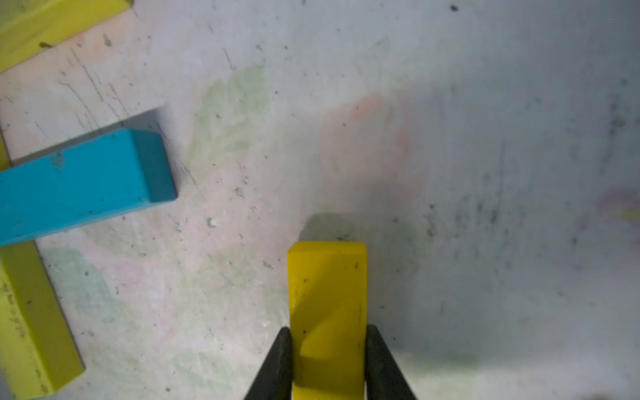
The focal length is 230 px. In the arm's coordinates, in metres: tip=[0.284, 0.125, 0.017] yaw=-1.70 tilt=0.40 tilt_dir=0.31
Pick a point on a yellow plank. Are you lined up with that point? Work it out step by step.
Yellow plank: at (327, 294)
Spot straight below the gripper: (324, 335)
Error right in the picture ≈ 0.002 m
Error up in the picture ≈ 0.021 m
Picture right, in the arm's axes = (cos(yaw), sin(yaw)) = (cos(-1.70), sin(-1.70)) = (-0.129, -0.992)
Picture up, in the arm's axes = (-sin(yaw), cos(yaw)) = (0.992, -0.129)
Move = error right * picture right + error up * picture up = 0.002 * (-0.129, -0.992) + 0.021 * (0.992, -0.129) = (0.021, -0.005) m
Goal = tip + move = (0.284, 0.125) + (0.021, -0.005) = (0.305, 0.120) m
Distance to move = sqrt(0.021^2 + (-0.005)^2) = 0.022 m
Lined up (within 0.02 m)? 0.022 >= 0.02, so no
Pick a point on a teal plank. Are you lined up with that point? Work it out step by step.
Teal plank: at (80, 183)
Spot straight below the gripper: (324, 335)
Error right in the picture ≈ -0.105 m
Error up in the picture ≈ 0.059 m
Picture right, in the arm's axes = (cos(yaw), sin(yaw)) = (cos(-1.70), sin(-1.70)) = (-0.129, -0.992)
Picture up, in the arm's axes = (-sin(yaw), cos(yaw)) = (0.992, -0.129)
Move = error right * picture right + error up * picture up = -0.105 * (-0.129, -0.992) + 0.059 * (0.992, -0.129) = (0.072, 0.097) m
Goal = tip + move = (0.284, 0.125) + (0.072, 0.097) = (0.356, 0.222) m
Distance to move = sqrt(0.072^2 + 0.097^2) = 0.121 m
Lined up (within 0.02 m)? 0.121 >= 0.02, so no
